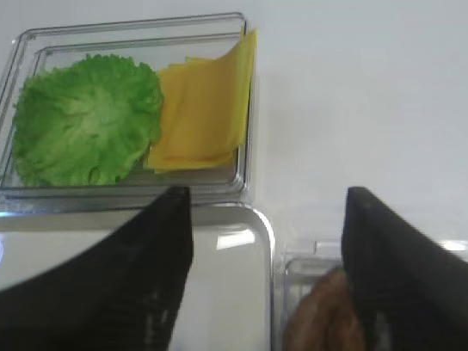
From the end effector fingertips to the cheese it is 20.8 cm.
